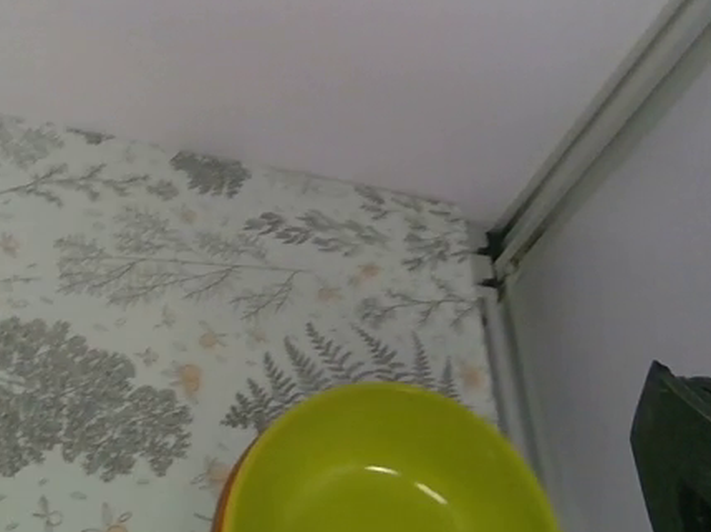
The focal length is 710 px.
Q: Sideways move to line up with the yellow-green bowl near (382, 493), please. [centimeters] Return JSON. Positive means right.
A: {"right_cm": 3.7}
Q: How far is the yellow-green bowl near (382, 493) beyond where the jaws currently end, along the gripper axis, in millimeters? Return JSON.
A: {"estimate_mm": 133}
